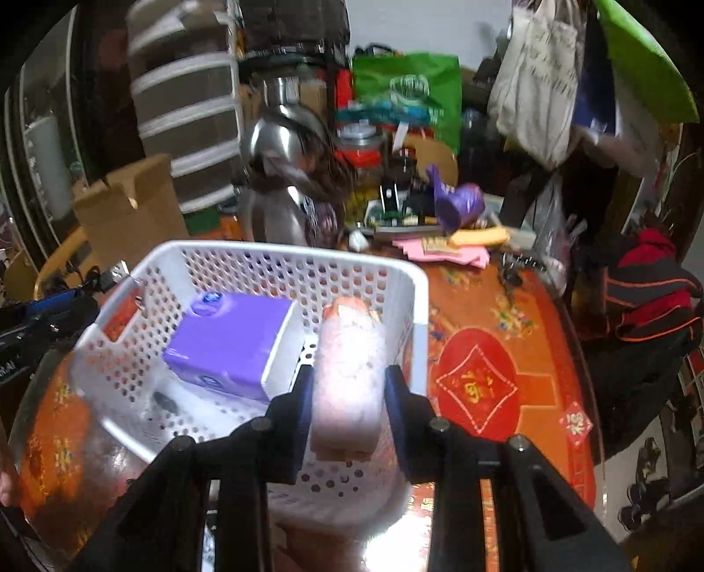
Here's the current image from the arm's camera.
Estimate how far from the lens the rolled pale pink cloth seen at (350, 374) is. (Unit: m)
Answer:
0.108 meters
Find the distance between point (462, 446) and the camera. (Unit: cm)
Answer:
6.6 centimeters
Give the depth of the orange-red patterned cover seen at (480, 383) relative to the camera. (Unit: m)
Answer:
0.276 meters
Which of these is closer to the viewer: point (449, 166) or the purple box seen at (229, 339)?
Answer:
The purple box seen at (229, 339)
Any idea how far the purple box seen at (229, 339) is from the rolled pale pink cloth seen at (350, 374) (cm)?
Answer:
15.7 centimeters
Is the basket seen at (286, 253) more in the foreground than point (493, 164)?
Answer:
Yes
